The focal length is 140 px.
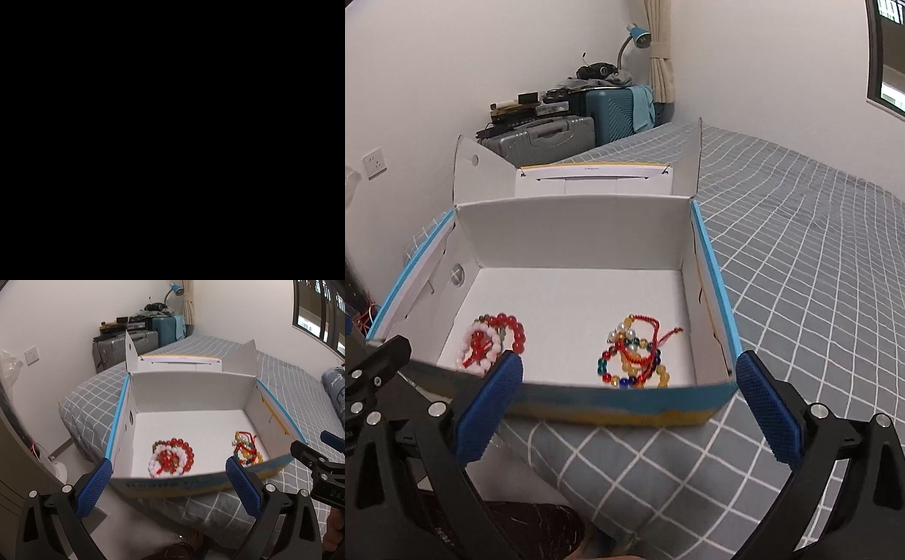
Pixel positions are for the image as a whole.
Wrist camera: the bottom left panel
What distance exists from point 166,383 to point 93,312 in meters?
0.881

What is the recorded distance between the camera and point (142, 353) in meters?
0.901

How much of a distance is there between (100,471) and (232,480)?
99mm

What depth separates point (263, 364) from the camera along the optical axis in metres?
0.855

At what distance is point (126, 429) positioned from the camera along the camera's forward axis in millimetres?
256

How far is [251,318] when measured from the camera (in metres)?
0.871

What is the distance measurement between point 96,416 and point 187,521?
360 mm

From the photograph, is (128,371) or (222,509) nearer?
(222,509)

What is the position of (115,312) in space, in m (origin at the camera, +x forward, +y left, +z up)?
(0.771, 0.418, 0.805)

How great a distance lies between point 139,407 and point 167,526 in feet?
2.118

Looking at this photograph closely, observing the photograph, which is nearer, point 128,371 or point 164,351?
point 128,371

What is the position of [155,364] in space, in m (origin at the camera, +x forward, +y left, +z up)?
(0.509, 0.062, 0.210)

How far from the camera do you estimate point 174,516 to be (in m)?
0.265

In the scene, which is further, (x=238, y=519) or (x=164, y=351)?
(x=164, y=351)

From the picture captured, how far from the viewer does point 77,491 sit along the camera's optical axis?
0.198 feet

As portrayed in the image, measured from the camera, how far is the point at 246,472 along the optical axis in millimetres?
83

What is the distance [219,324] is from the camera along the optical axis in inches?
42.18
